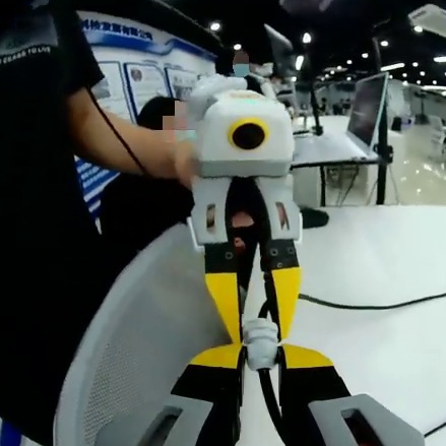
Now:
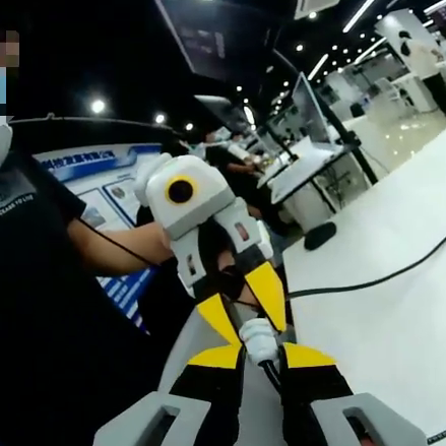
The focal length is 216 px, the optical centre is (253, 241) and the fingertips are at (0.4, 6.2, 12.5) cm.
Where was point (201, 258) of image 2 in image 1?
[225, 217]
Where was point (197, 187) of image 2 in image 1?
[266, 142]
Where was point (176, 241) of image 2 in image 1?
[201, 179]
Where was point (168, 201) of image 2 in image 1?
[226, 138]
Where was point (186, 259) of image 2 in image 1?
[206, 207]
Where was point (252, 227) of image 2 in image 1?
[293, 216]
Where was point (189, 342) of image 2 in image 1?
[144, 271]
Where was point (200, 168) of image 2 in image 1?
[284, 125]
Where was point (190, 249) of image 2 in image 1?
[215, 198]
